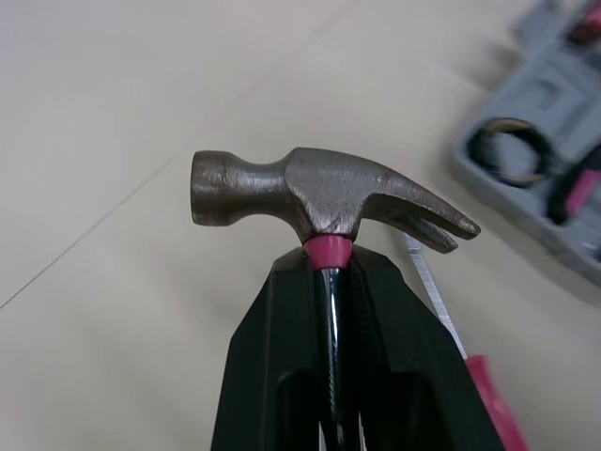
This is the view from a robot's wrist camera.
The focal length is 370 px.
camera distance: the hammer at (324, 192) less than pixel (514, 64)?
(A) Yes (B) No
(A)
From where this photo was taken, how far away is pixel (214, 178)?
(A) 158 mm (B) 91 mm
(B)
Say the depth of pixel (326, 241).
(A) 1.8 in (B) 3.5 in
(B)
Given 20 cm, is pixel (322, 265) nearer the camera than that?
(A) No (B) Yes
(B)
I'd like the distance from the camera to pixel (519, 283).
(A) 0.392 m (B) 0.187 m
(B)
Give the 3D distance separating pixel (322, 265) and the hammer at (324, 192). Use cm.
1.8 cm
